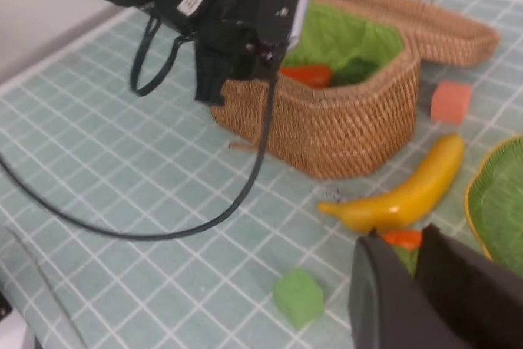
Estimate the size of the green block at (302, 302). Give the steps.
True span ≈ 4.9 cm
Edge pixels: (282, 278), (316, 318)
Apparent span = √((316 − 282)² + (318 − 278)²) = 52 px
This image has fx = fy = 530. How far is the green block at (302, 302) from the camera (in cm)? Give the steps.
Depth = focal length × true span / apparent span = 530 × 4.9 / 52 = 49.9 cm
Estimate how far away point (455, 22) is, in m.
0.677
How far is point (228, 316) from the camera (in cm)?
54.1
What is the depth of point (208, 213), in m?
0.647
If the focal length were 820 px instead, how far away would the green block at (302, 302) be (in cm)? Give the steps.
Depth = focal length × true span / apparent span = 820 × 4.9 / 52 = 77.3 cm
